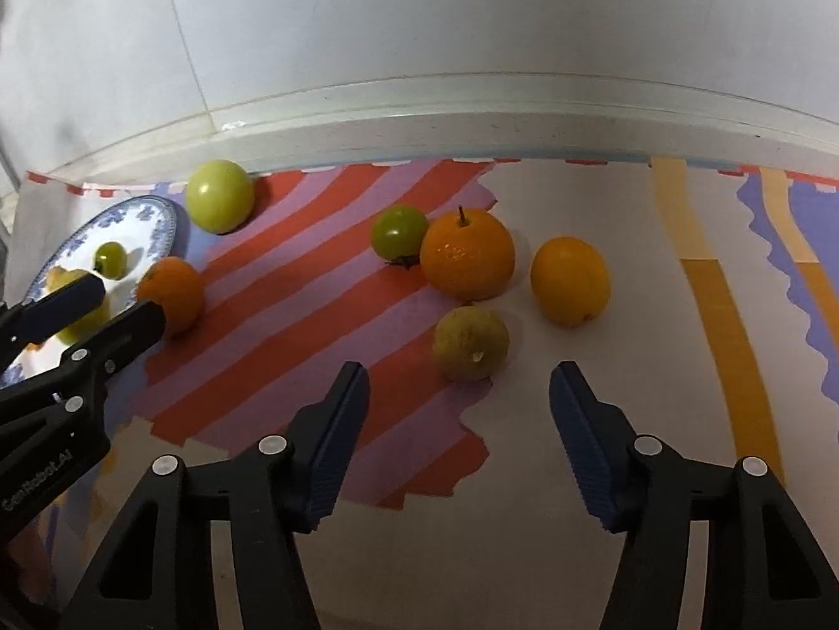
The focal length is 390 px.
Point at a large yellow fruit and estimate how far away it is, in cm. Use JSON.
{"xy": [571, 283], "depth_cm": 14.4}
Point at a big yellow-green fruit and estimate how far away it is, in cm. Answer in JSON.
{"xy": [219, 190], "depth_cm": 20.3}
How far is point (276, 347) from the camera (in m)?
0.16
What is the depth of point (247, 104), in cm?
23.2
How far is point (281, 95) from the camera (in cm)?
22.6
